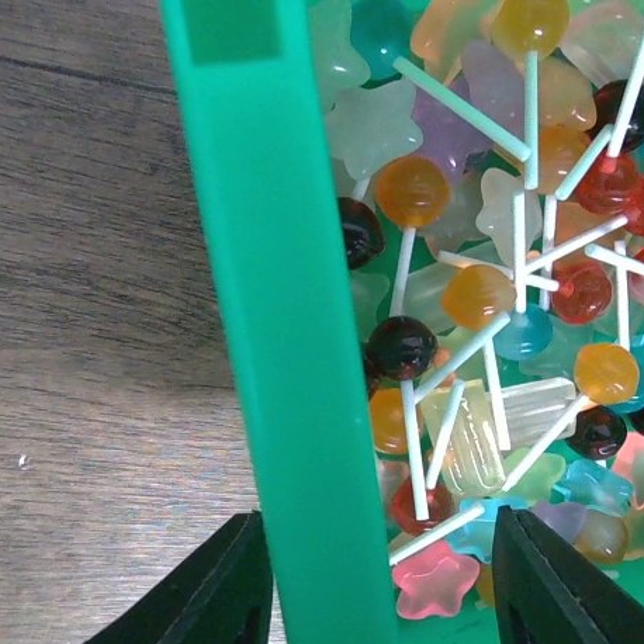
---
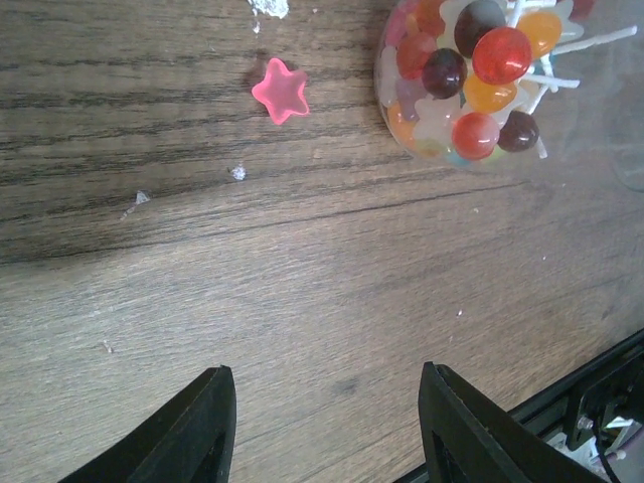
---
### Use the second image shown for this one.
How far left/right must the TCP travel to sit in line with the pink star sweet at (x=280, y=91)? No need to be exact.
Approximately 16 mm to the left.

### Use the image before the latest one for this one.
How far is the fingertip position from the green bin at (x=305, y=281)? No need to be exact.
It measures 66 mm.

